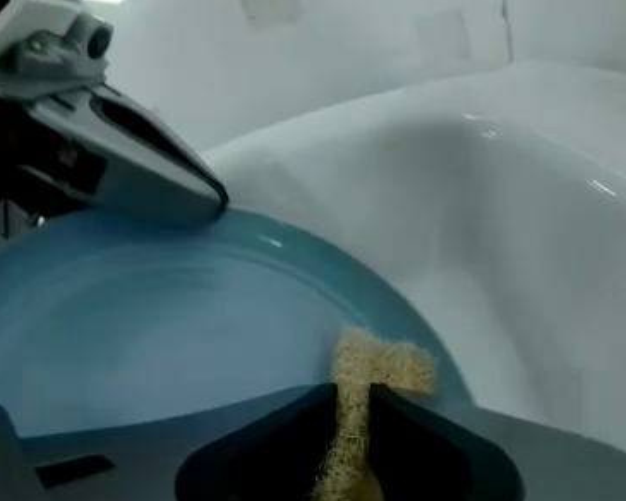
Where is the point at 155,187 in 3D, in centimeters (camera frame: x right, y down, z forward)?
(-7.5, -2.9, 11.5)

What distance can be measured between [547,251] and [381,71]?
0.26 m

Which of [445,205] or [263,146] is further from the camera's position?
[263,146]

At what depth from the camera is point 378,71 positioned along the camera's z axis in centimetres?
25.0

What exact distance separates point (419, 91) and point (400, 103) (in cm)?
3.4

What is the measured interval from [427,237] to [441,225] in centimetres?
1.2

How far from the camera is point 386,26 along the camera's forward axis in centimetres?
22.1

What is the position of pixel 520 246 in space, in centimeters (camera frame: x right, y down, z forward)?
(10.2, -0.3, 10.4)

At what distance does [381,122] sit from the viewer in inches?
6.18

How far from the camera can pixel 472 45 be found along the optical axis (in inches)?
8.42

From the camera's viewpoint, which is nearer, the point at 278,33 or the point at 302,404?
the point at 302,404

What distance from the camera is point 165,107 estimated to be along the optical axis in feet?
0.93

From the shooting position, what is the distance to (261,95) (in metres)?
0.28

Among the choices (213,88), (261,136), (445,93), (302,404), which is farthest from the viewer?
(213,88)

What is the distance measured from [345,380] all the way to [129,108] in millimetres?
190

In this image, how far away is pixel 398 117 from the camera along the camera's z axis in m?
0.15

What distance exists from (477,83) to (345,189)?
0.15 meters

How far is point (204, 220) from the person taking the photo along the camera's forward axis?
0.14 meters

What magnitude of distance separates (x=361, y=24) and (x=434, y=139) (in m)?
0.19

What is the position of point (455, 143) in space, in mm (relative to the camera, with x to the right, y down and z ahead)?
(82, -64, 132)

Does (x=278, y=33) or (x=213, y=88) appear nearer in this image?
(x=278, y=33)

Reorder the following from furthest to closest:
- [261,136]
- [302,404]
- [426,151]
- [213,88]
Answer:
[213,88]
[261,136]
[426,151]
[302,404]

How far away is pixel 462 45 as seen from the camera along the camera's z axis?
0.22 meters
